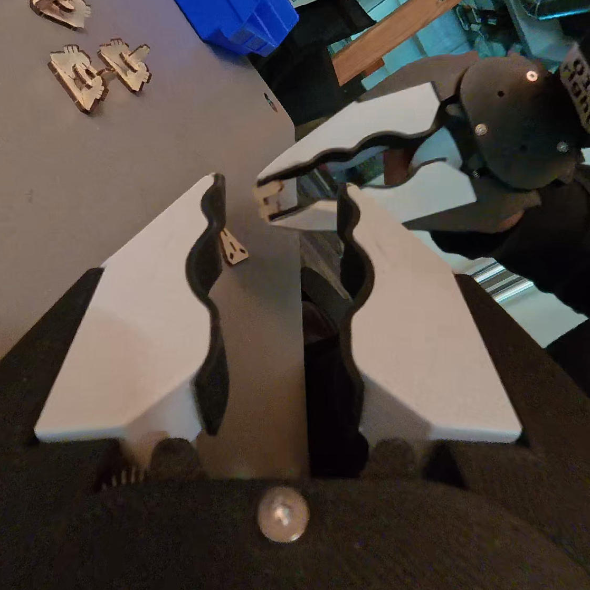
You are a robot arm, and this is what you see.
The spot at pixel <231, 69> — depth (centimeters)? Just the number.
49.8
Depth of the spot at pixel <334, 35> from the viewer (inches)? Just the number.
74.0
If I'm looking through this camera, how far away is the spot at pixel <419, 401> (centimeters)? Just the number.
7.1
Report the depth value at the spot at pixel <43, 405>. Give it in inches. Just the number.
2.7
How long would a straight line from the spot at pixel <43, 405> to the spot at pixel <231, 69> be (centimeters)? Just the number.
52.8
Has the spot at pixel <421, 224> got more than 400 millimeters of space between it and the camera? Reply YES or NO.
NO.
